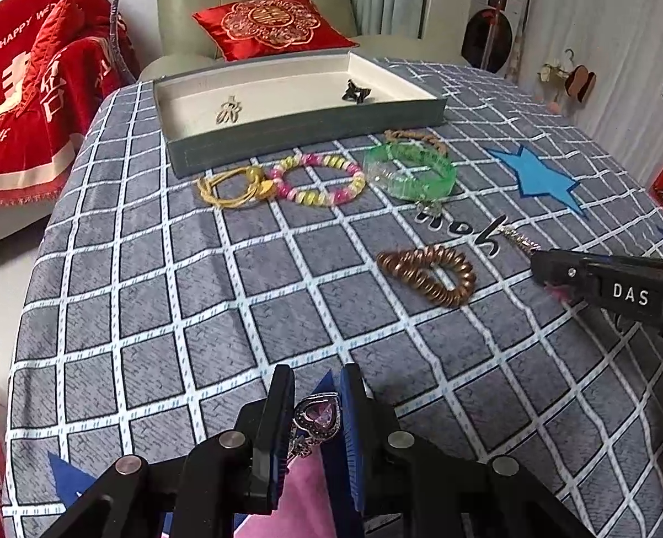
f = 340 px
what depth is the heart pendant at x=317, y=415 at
roughly 12.1 centimeters

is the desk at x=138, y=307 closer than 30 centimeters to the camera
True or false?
true

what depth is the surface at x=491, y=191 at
roughly 27.1 centimeters

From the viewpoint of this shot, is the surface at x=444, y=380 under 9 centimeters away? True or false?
false

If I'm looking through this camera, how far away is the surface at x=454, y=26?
roughly 115.5 centimeters

